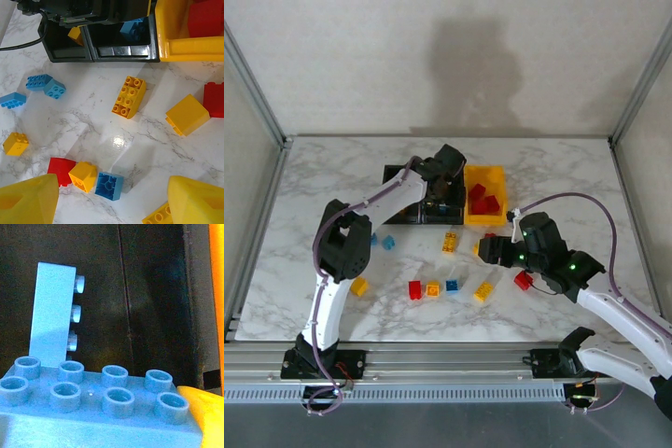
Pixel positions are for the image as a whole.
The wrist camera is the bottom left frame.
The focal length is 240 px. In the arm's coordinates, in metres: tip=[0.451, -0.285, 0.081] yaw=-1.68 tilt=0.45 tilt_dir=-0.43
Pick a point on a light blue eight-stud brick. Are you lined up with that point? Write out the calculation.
Light blue eight-stud brick: at (86, 423)
Going straight down, the gripper lands at: (88, 399)
Error right in the picture ≈ -0.004 m
Error up in the picture ≈ 0.004 m
Picture right, in the arm's axes = (cos(yaw), sin(yaw)) = (cos(-1.68), sin(-1.68)) = (-0.109, -0.994)
Picture up, in the arm's axes = (-sin(yaw), cos(yaw)) = (0.994, -0.109)
Move = error right × picture right + error up × picture up = -0.004 × (-0.109, -0.994) + 0.004 × (0.994, -0.109) = (0.004, 0.004) m
Target = tip + move = (0.451, -0.285) + (0.004, 0.004) = (0.455, -0.281) m
Distance to move = √(0.004² + 0.004²) = 0.006 m
Lined up (within 0.02 m)? 0.006 < 0.02, so yes
